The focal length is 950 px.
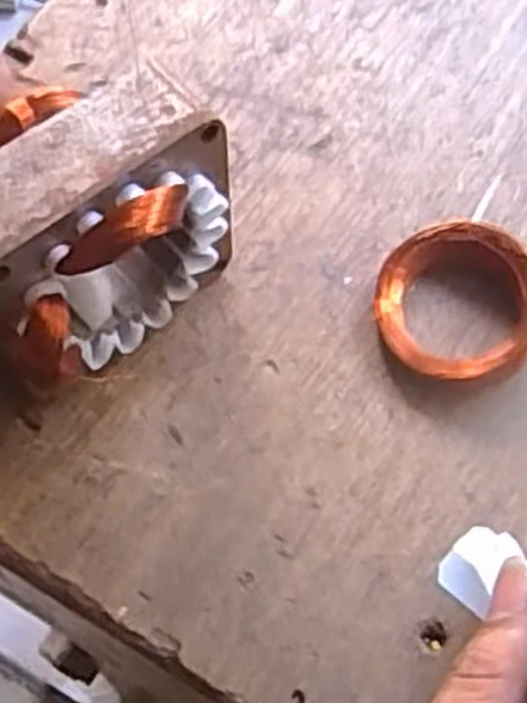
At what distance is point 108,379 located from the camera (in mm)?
288

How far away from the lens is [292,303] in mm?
300

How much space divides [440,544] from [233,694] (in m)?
0.07

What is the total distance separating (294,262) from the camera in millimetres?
307

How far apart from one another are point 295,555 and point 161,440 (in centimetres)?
5.2

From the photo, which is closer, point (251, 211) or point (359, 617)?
point (359, 617)

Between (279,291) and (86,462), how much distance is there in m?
0.08

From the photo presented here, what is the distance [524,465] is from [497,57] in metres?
0.16

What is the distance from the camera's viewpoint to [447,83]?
0.34 metres

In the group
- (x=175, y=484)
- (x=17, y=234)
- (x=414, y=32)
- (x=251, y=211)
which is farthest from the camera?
(x=414, y=32)

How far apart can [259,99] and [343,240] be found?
0.07 meters

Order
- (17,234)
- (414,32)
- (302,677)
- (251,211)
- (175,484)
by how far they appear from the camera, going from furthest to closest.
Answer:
(414,32), (251,211), (175,484), (302,677), (17,234)

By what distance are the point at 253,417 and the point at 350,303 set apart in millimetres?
50

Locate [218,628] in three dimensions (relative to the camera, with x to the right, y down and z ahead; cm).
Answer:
(-1.2, 7.4, 25.3)

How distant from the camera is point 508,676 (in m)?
0.22

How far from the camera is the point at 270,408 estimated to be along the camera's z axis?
28.3cm

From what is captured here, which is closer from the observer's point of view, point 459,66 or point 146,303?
point 146,303

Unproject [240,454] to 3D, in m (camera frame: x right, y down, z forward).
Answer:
(-0.006, 0.030, 0.276)

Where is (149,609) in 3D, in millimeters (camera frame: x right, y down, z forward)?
(-30, 69, 255)

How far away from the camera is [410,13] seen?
0.36m

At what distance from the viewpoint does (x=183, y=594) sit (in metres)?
0.26

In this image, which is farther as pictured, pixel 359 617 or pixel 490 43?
pixel 490 43

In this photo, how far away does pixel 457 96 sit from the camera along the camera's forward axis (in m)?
0.34
